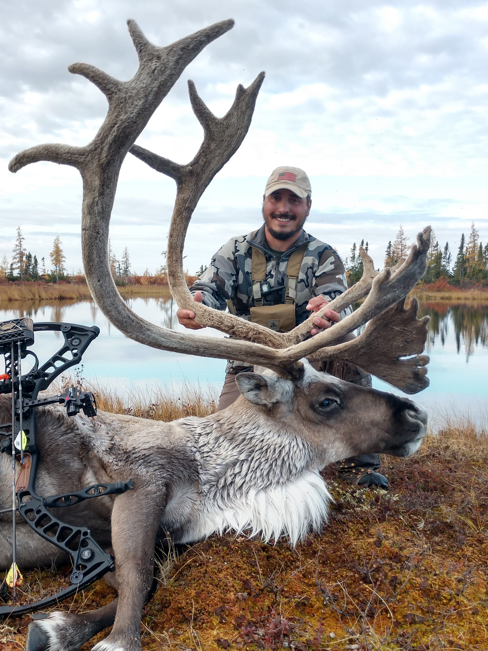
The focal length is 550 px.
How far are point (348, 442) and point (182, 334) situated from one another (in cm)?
158

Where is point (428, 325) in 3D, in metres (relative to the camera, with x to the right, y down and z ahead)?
(1.64, 0.00, 4.79)

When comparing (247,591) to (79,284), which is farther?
(79,284)

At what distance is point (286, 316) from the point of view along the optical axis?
611 centimetres

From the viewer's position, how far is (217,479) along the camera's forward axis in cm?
396

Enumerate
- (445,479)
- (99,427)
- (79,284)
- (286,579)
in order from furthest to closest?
1. (79,284)
2. (445,479)
3. (99,427)
4. (286,579)

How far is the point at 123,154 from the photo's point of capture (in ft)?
11.3

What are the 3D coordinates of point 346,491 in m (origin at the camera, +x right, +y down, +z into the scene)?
(0.88, 1.43, 4.65)

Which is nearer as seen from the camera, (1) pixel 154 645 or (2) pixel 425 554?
(1) pixel 154 645

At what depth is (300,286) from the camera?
20.6 ft

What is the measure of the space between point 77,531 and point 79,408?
0.79 meters

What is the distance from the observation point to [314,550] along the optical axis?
3.79 m

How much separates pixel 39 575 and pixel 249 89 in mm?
4002

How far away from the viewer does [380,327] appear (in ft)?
15.5

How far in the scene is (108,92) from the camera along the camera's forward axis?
11.2ft

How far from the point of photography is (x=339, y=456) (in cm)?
432

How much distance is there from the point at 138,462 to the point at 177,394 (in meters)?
7.47

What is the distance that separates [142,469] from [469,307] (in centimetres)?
8013

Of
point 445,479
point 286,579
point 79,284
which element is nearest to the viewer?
point 286,579

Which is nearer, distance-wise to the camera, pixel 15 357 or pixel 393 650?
pixel 393 650

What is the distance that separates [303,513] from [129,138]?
9.20 feet

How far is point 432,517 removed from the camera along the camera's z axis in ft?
14.1

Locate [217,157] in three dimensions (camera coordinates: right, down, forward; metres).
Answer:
(-0.22, -1.39, 4.56)
